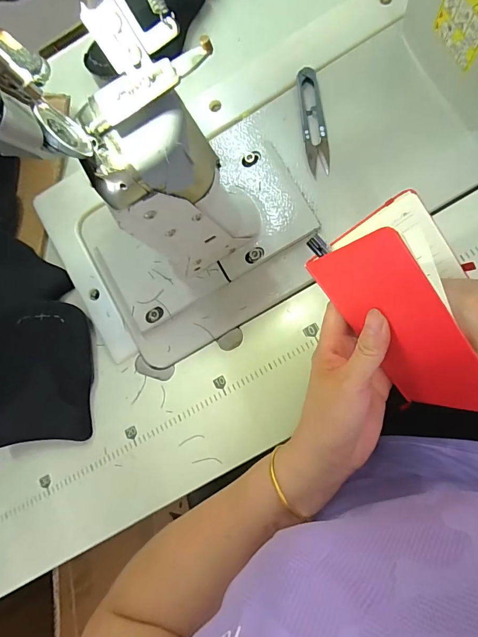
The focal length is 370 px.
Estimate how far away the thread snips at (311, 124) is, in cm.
35.7
